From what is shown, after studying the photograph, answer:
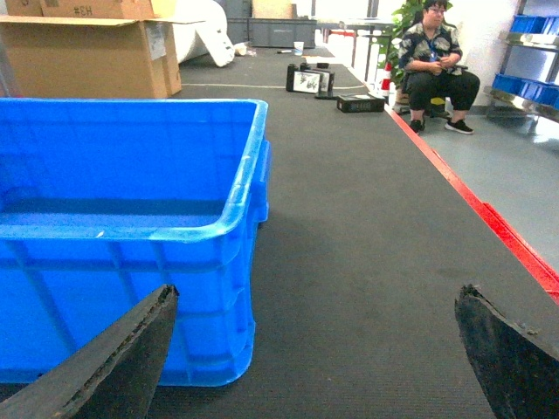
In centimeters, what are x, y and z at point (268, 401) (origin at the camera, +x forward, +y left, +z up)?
(29.8, 1.5, -15.8)

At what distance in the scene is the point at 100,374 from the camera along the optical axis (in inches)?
2.65

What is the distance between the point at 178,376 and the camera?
0.294 m

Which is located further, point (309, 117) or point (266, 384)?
point (309, 117)

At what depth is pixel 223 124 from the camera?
49.2 centimetres

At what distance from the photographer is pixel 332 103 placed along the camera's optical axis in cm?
120.4

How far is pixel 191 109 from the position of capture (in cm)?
48.2

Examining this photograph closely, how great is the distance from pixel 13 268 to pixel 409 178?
64.6cm

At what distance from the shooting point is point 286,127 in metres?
0.972

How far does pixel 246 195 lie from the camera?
25.2cm

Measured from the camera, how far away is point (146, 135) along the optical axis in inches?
19.80

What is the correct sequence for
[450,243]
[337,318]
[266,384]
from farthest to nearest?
[450,243] > [337,318] > [266,384]

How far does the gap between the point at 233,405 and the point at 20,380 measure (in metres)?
0.180

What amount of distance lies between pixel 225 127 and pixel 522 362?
0.467 m

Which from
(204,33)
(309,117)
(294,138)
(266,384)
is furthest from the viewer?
(204,33)

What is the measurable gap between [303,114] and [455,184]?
1.804 ft

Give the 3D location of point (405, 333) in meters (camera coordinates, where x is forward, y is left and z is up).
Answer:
(0.360, -0.124, -0.122)

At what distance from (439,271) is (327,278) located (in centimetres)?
14.8

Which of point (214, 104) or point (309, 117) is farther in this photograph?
point (309, 117)

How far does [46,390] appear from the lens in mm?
64

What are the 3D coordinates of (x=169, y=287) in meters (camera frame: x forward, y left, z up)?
(0.100, 0.033, -0.020)

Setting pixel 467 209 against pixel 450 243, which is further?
pixel 467 209

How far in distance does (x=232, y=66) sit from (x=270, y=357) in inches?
70.85
